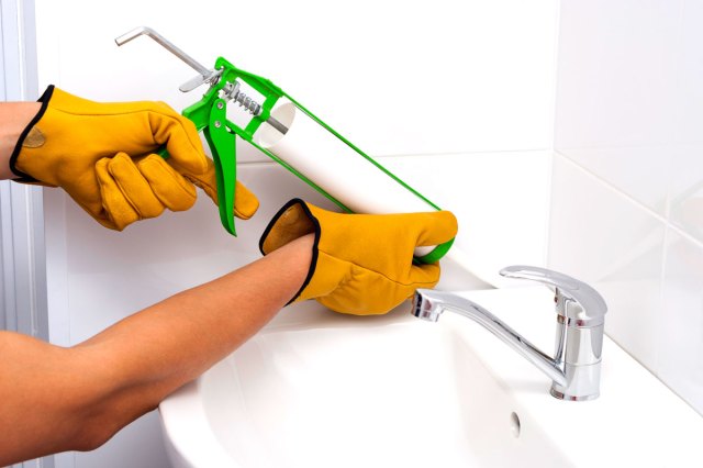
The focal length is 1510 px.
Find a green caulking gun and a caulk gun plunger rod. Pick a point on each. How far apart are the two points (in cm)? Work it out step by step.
Green caulking gun: pixel (290, 145), depth: about 151.7 cm
Caulk gun plunger rod: pixel (164, 45), depth: about 147.7 cm
Offset in the image plane: about 15.5 cm
Depth offset = 151.7 - 147.7 = 4.0 cm
Distance = sqrt(offset in the image plane^2 + depth offset^2) = sqrt(15.5^2 + 4.0^2) = 16.0 cm
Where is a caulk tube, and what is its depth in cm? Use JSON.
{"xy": [343, 171], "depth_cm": 154.5}
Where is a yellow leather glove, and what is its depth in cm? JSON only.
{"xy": [118, 158], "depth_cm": 144.1}
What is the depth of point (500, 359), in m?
1.519
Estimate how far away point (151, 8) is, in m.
1.537
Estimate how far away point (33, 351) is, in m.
1.276
